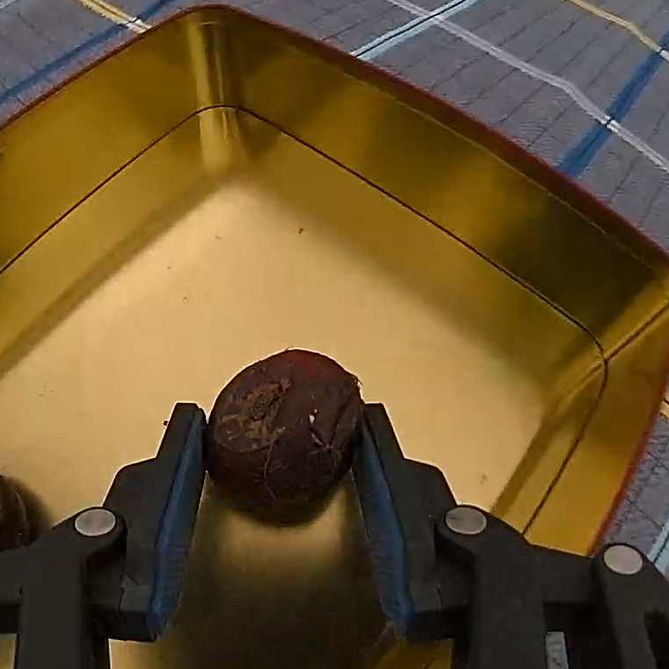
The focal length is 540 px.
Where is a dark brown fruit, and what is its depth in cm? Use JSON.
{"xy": [283, 428], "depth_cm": 10.3}
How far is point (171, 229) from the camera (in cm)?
17.8
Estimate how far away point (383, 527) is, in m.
0.08
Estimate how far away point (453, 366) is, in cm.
15.1
